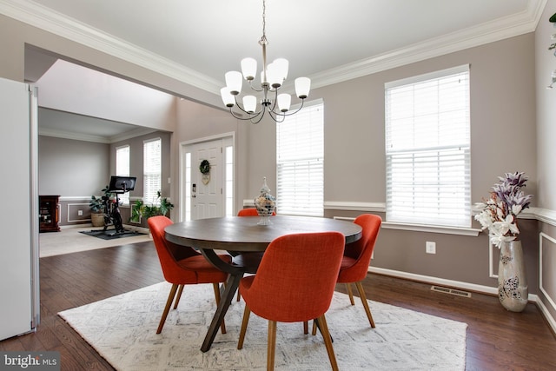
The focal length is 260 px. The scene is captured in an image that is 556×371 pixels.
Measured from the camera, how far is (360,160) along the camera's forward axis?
3.33 m

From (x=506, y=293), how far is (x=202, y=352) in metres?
2.48

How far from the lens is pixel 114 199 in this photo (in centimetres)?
718

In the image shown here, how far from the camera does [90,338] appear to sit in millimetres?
1828

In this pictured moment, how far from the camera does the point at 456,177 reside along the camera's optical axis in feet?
9.05

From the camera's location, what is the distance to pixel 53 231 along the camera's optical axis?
667cm

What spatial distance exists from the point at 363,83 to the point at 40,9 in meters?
3.35

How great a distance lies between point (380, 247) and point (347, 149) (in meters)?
1.28

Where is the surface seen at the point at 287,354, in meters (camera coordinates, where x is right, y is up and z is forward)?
(0.06, -1.07, 1.65)

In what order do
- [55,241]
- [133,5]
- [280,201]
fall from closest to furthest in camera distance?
[133,5], [280,201], [55,241]

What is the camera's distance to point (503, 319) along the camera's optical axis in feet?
6.86

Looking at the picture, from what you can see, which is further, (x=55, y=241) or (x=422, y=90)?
(x=55, y=241)

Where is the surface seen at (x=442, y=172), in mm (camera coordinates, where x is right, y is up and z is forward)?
(1785, 141, 2842)

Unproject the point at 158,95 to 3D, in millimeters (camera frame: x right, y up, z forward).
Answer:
(-2637, 1994, 5785)

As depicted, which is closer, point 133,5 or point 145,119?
point 133,5

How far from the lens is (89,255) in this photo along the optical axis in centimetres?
424

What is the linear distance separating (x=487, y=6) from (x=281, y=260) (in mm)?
2894

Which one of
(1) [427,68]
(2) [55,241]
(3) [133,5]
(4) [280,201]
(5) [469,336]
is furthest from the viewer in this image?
(2) [55,241]

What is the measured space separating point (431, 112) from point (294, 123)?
1805 mm

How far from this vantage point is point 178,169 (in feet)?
19.0

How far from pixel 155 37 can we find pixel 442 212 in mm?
3596

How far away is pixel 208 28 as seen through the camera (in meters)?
2.62

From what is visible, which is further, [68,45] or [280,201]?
[280,201]
